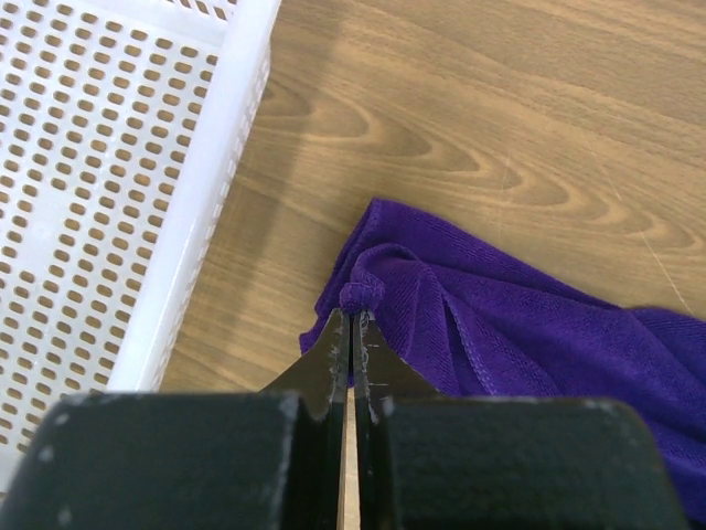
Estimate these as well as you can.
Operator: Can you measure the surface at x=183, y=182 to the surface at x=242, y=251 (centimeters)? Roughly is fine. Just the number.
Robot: 11
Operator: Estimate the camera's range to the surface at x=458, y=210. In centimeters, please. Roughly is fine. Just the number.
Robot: 23
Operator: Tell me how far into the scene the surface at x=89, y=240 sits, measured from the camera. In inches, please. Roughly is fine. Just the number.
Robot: 10
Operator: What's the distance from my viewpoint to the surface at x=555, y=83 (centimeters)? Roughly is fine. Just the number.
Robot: 23
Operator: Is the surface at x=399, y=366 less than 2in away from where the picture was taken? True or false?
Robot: False
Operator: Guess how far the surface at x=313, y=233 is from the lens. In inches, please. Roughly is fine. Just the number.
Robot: 9
